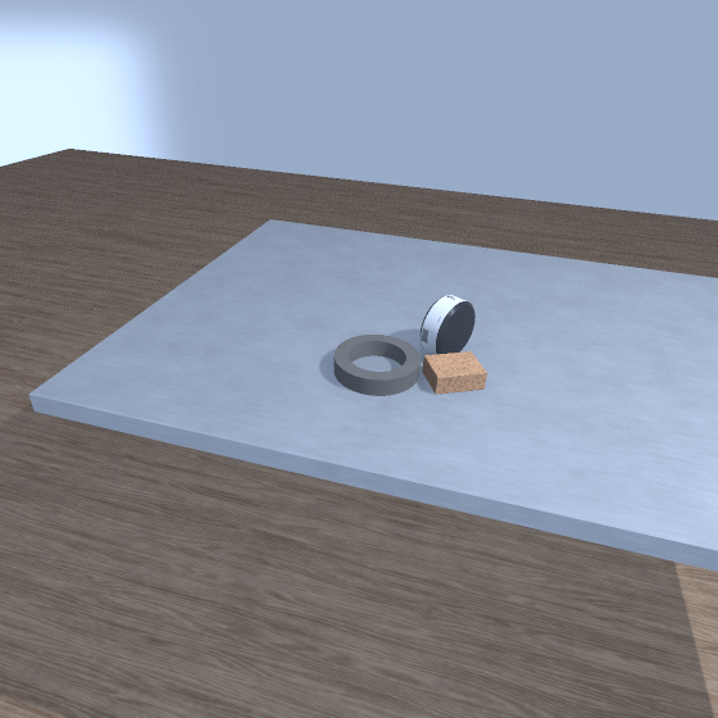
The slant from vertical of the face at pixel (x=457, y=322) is 0 deg.
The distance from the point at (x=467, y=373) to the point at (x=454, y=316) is 8 cm.
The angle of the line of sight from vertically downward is 58 deg.
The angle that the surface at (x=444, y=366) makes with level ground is 0 deg.
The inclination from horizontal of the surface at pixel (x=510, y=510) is 89 deg.
